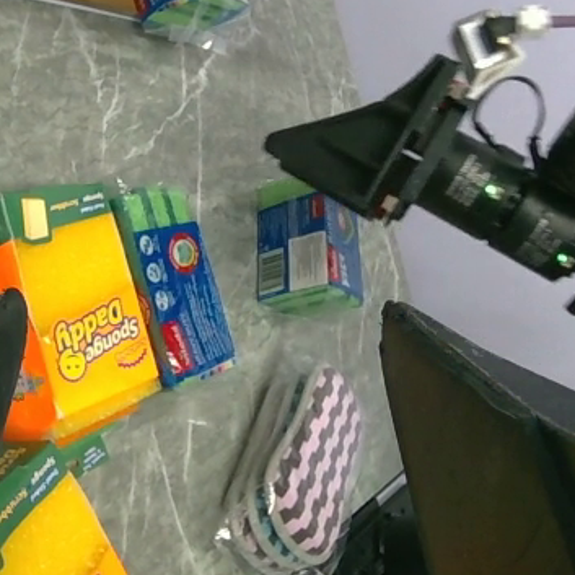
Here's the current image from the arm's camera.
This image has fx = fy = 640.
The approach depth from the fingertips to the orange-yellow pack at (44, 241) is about 12.0 cm.
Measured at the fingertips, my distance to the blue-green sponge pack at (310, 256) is 41.7 cm.
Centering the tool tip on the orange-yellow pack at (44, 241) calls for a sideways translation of 8.7 cm left.
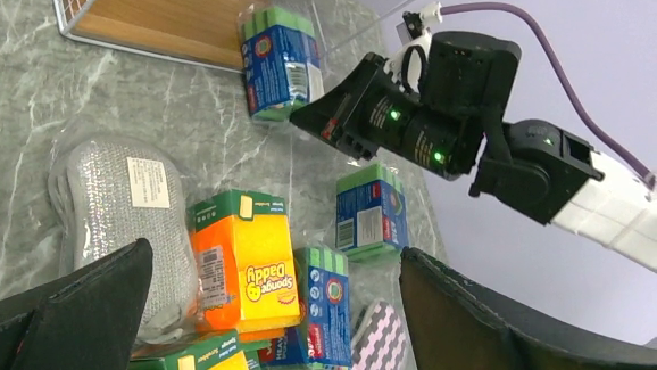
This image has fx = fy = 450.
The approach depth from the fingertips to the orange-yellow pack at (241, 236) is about 14.3 cm.
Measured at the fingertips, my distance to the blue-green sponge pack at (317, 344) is 28.2 cm.
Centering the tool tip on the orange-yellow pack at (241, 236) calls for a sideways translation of 4.0 cm left.
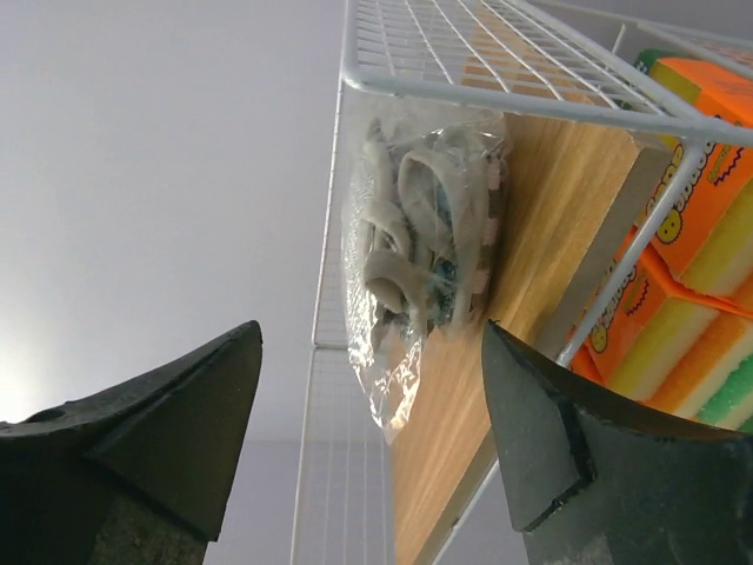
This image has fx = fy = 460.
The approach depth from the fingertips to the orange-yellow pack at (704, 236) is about 6.0 cm.
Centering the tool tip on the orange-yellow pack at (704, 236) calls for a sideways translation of 14.2 cm right.
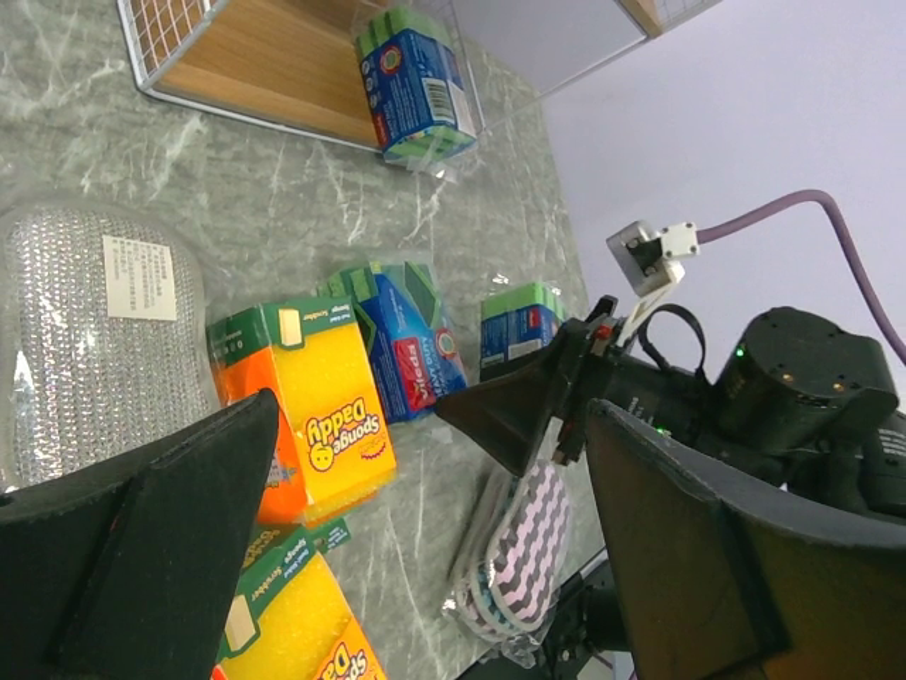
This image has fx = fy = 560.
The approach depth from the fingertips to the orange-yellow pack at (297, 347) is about 11.6 cm.
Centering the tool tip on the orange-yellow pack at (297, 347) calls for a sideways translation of 8.3 cm left.
